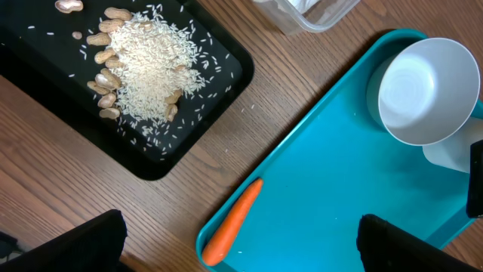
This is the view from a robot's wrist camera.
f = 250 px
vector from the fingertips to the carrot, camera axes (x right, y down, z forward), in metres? [-0.032, 0.114, 0.225]
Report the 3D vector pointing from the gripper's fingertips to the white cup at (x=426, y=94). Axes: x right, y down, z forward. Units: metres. [0.242, -0.089, 0.221]
